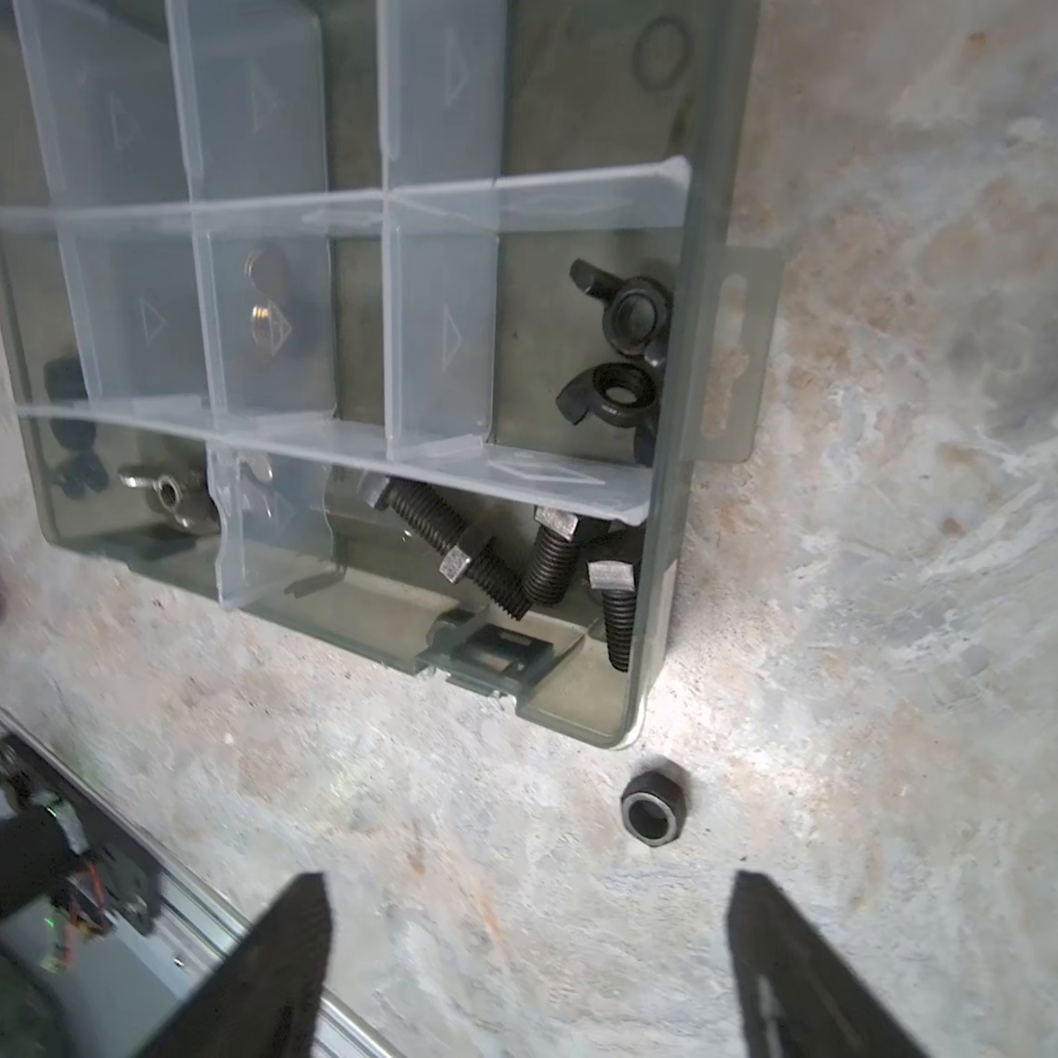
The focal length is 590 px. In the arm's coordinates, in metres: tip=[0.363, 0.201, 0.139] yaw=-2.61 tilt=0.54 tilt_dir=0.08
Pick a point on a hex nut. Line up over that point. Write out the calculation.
Hex nut: pixel (652, 799)
Spot straight below the gripper: (693, 646)
Gap right in the image ≈ -0.009 m
Gap up in the image ≈ -0.051 m
Image right, in the arm's axes = (cos(yaw), sin(yaw)) = (cos(-2.61), sin(-2.61)) = (-0.862, -0.507)
Image up, in the arm's axes = (-sin(yaw), cos(yaw)) = (0.507, -0.862)
Move = gap right × image right + gap up × image up = -0.009 × (-0.862, -0.507) + (-0.051) × (0.507, -0.862) = (-0.018, 0.049) m
Target = tip + move = (0.363, 0.201) + (-0.018, 0.049) = (0.345, 0.250) m
Length of the move = √((-0.018)² + 0.049²) = 0.052 m
Lined up before the move (within 0.02 m)? 0.052 ≥ 0.02, so no
